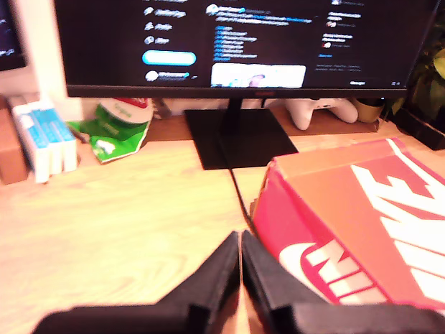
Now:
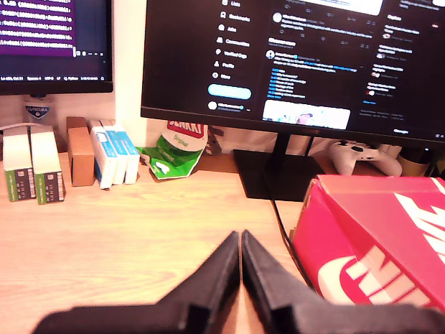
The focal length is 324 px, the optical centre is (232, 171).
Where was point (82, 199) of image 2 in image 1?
[17, 201]
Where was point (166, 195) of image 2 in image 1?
[115, 181]
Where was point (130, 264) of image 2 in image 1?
[84, 276]
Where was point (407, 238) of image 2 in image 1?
[363, 224]
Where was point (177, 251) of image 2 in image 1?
[134, 250]
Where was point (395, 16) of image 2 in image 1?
out of view
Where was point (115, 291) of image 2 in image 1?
hidden
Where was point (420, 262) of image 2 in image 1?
[376, 253]
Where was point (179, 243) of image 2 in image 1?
[135, 240]
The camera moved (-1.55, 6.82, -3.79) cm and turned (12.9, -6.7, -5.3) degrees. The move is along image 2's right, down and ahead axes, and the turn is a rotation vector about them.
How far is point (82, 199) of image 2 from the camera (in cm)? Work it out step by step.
In image 1: (17, 201)
Lens distortion: small
Without the rotation = (17, 201) rotated by (-12.9, 6.7, 5.3) degrees = (56, 254)
Shift in y = 254 - 199 = 55 px
Pixels from centre = 254 - 171 = 83 px
Depth = (focal length · move down - pixels from centre · move ahead) / shift = (324 · 6.82 - 83 · (-3.79)) / 55 = (2209.68 - (-314.57)) / 55 = 2524.25 / 55 = 45.9 cm
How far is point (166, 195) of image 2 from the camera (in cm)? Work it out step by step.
In image 1: (115, 181)
Lens distortion: small
Without the rotation = (115, 181) rotated by (-12.9, 6.7, 5.3) degrees = (150, 245)
Shift in y = 245 - 195 = 50 px
Pixels from centre = 245 - 171 = 74 px
Depth = (focal length · move down - pixels from centre · move ahead) / shift = (324 · 6.82 - 74 · (-3.79)) / 50 = (2209.68 - (-280.46)) / 50 = 2490.14 / 50 = 49.8 cm
